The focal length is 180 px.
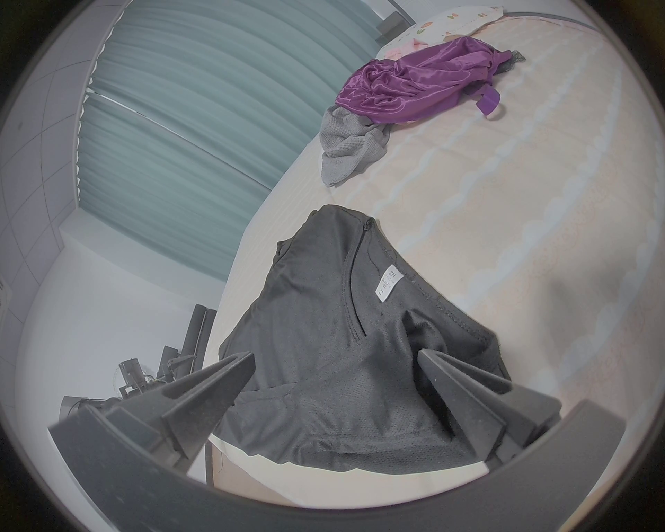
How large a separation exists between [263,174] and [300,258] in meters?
1.486

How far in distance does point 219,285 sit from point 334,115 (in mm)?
2762

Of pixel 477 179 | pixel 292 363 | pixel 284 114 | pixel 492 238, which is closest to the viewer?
pixel 492 238

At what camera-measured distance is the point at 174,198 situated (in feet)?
4.633

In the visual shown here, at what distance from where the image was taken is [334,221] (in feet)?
0.885

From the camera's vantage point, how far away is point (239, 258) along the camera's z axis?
103.0 centimetres

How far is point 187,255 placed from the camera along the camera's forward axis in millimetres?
1982

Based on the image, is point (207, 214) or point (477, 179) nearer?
point (477, 179)

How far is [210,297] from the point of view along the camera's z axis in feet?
7.230

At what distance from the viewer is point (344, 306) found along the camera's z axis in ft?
0.630

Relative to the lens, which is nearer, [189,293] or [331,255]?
[331,255]

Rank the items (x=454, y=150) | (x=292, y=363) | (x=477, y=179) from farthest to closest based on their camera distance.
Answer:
(x=292, y=363)
(x=454, y=150)
(x=477, y=179)

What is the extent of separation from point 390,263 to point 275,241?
414mm

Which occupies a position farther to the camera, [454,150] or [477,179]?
[454,150]

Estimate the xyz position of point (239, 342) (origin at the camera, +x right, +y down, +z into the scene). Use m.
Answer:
(-0.229, 0.189, 0.393)

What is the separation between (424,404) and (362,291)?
11.6 cm

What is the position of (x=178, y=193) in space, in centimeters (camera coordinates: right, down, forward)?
(-156.0, -73.5, 139.5)

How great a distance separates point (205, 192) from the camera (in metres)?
1.452

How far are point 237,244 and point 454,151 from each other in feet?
7.335

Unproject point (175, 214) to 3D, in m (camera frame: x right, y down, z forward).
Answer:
(-1.729, -0.571, 1.548)

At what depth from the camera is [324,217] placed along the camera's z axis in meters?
0.288

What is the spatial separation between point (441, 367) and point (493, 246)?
10.3 cm

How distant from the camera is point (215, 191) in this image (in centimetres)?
147.1
